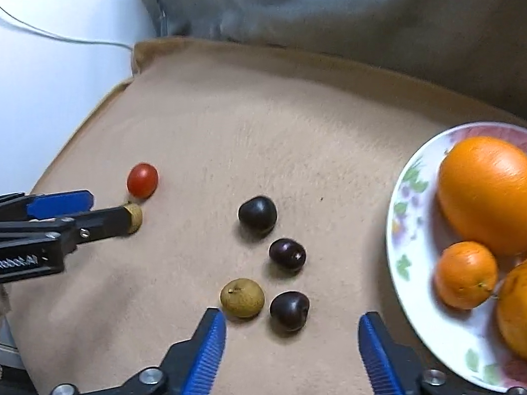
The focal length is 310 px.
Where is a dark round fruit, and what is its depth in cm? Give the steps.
Position in the image: (291, 306)
Edges: (284, 330), (293, 290)
Apparent size = √((293 − 284)² + (330 − 290)²) = 41 px
Actual size ≈ 2.4 cm
Distance = focal length × actual size ÷ apparent size = 310 × 2.4 ÷ 41 = 18.1 cm
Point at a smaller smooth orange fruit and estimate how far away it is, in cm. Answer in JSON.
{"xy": [466, 272], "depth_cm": 14.1}
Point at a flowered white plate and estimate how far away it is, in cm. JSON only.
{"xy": [466, 339], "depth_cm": 14.4}
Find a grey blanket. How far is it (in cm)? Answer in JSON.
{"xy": [449, 5], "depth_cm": 14.1}
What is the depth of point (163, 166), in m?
0.279
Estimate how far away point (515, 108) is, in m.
0.182
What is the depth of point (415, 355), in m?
0.085
